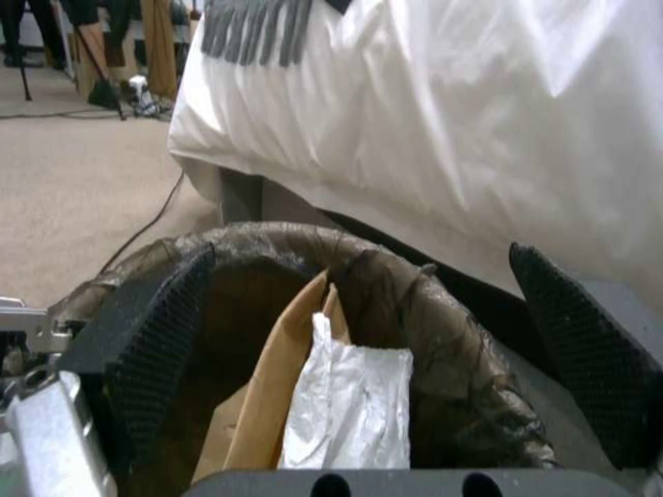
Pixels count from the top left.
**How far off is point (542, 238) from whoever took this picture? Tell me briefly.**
Seen from the camera, point (542, 238) lies at a depth of 284 millimeters.

